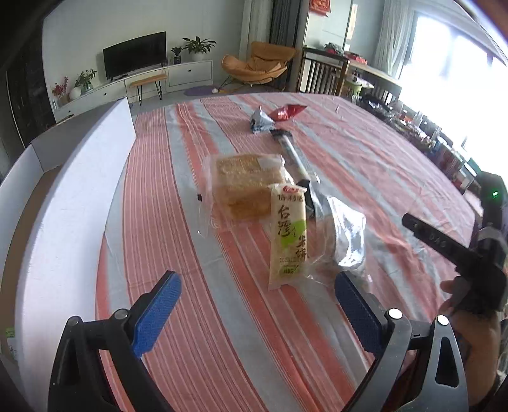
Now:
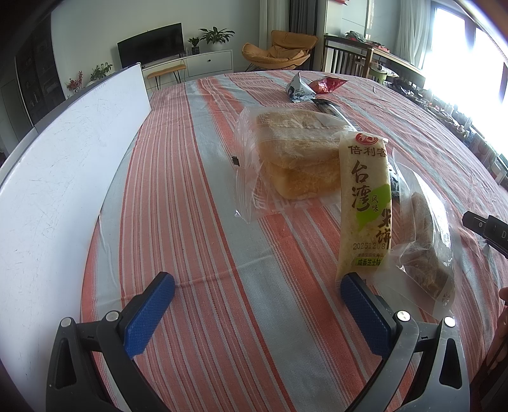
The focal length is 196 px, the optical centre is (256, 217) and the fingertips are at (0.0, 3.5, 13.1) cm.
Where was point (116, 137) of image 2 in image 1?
[111, 169]
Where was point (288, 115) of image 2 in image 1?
[237, 162]
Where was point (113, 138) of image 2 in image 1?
[109, 169]
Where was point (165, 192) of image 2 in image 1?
[153, 214]
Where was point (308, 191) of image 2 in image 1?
[249, 216]
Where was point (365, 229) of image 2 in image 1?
[288, 248]
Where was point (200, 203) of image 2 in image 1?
[177, 223]
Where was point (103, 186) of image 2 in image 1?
[105, 207]
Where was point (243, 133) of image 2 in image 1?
[206, 172]
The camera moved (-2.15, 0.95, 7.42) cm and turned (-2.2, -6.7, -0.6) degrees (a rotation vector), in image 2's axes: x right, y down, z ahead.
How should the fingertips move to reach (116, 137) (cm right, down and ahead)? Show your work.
Match in image 1: (111, 169)
Lens distortion: too large to triangulate
Depth by eye ≈ 17.1 cm
Right of the camera ≈ -16.5 cm
Down from the camera ≈ -9.4 cm
Offset = (right, down, depth) − fingertips = (-16.5, -9.4, 17.1) − (0.0, 3.5, 13.1) = (-16.5, -12.9, 4.0) cm
Between the fingers? no
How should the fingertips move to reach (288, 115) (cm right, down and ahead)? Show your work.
Match in image 1: (237, 162)
Lens distortion: too large to triangulate
Depth by eye ≈ 13.9 cm
Right of the camera ≈ 2.5 cm
Down from the camera ≈ -8.1 cm
Offset = (right, down, depth) − fingertips = (2.5, -8.1, 13.9) − (0.0, 3.5, 13.1) = (2.5, -11.6, 0.8) cm
Between the fingers? no
